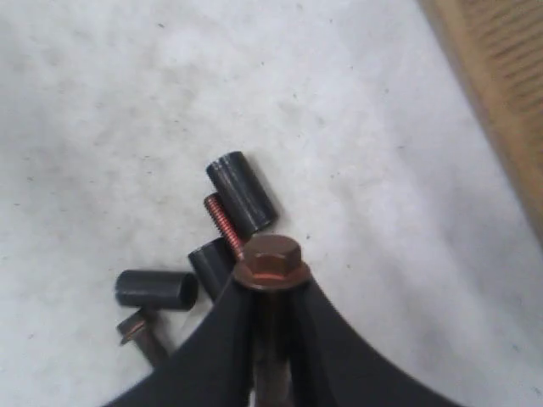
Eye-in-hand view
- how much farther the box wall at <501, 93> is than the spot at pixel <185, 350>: 0.103 m
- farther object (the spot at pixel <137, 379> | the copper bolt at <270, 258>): the spot at pixel <137, 379>
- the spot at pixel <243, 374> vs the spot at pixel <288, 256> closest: the spot at pixel <243, 374>
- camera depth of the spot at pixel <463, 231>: 0.192 m
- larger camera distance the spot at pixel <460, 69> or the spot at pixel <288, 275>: the spot at pixel <460, 69>
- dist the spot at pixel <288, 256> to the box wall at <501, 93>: 0.133 m
